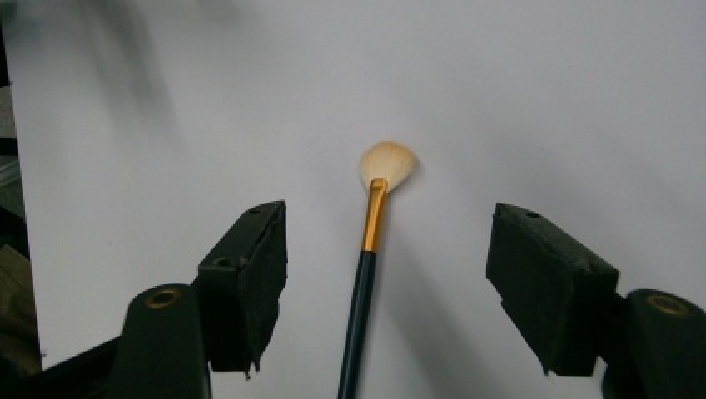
- Given 0.08 meters, is the brush at <372, 250> nearer the camera than that? Return a boolean.
= false
- In terms of distance to the camera, which is greater: the surface at <623, 341> or the surface at <585, 50>?
= surface at <585, 50>
- Say the depth of the surface at <675, 359>. In meters, please. Number only.
= 0.052
- What's the camera's distance to the surface at <382, 115> (meters)? Number only.
= 0.189
- If you measured straight from the surface at <382, 115> to the brush at <372, 250> with a ruler, what would you get (meters)? Number only.
= 0.073
- Tell me the distance from the camera to the surface at <89, 145>. In meters, please. Number only.
= 0.224
- So is the surface at <685, 218> further from the camera than 0.32 meters, would you say? Return a boolean.
= false
- How far is the surface at <378, 366> from me, looking through this camera (meters)? Number only.
= 0.145
